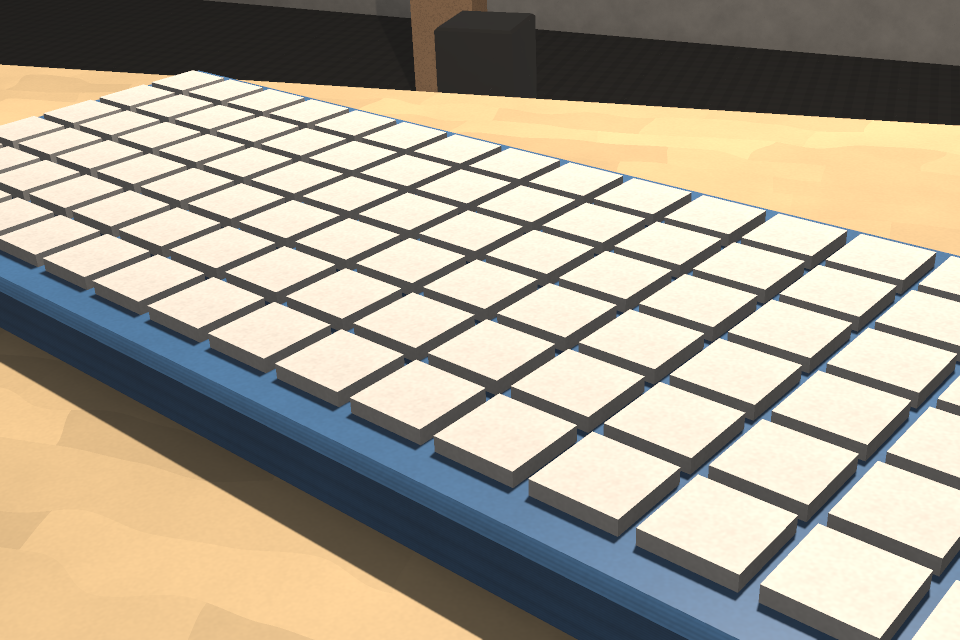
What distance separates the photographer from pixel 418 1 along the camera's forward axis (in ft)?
7.716

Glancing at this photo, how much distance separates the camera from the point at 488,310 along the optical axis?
0.736ft

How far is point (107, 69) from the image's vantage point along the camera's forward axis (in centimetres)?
276.7

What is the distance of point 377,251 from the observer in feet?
0.828

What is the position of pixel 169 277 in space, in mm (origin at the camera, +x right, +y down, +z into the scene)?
(-63, -9, 241)

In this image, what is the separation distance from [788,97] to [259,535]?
2.323 m

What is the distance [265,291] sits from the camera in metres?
0.236

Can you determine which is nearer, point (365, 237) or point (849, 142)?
point (365, 237)

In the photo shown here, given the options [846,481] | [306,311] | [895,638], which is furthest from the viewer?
[306,311]

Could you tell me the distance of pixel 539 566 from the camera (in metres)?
0.164

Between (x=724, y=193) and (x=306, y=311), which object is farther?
(x=724, y=193)

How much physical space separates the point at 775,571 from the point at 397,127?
0.198 m

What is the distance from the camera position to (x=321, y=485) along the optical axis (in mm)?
194

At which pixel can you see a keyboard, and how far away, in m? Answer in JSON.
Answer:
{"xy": [512, 357], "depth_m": 0.206}

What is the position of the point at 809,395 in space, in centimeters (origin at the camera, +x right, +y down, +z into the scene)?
(5.3, 1.2, 19.1)

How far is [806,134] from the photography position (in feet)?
1.163

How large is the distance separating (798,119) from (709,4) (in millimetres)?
2475

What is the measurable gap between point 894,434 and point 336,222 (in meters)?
0.133
